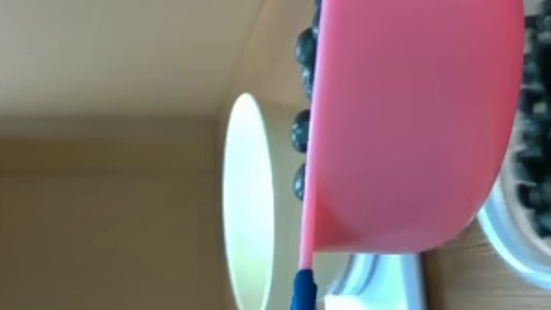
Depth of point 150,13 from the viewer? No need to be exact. about 82 cm
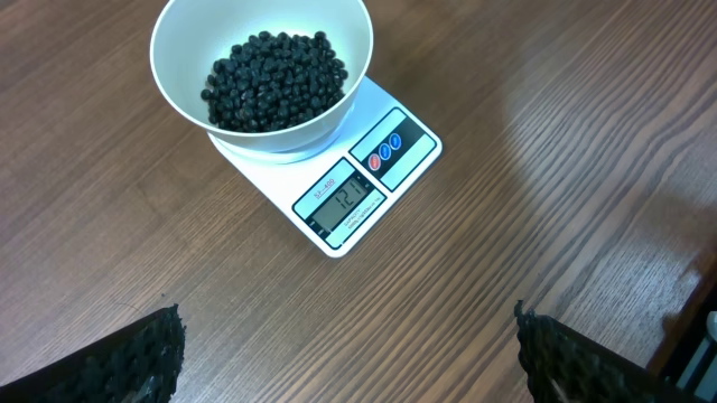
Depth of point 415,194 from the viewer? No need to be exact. about 35 cm
